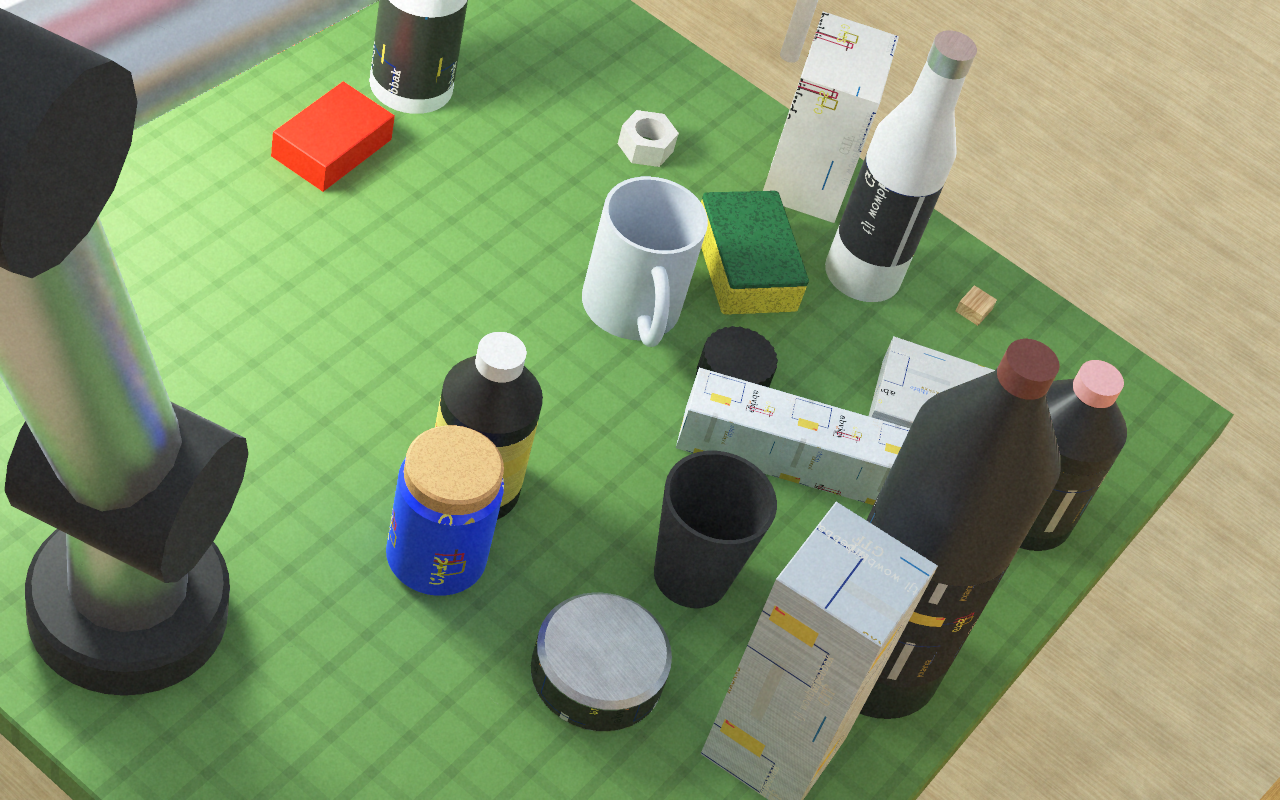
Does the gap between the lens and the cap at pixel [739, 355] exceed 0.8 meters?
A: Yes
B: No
A

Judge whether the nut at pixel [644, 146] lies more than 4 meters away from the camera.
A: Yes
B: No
B

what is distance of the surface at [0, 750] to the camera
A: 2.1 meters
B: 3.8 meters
A

